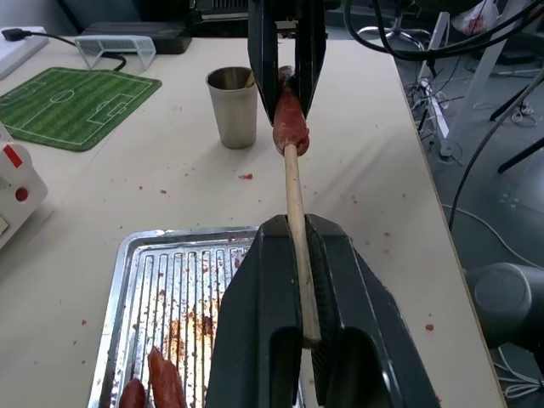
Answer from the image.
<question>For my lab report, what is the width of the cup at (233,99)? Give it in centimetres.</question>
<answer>Something like 4.8 cm.</answer>
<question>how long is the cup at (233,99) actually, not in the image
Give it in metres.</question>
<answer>Roughly 0.094 m.</answer>
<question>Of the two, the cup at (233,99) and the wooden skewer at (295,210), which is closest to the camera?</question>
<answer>Looks like the wooden skewer.</answer>
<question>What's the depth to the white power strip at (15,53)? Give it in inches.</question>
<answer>Its depth is about 24.0 in.</answer>
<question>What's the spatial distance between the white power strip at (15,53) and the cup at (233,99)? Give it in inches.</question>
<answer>Looks like 20.6 in.</answer>
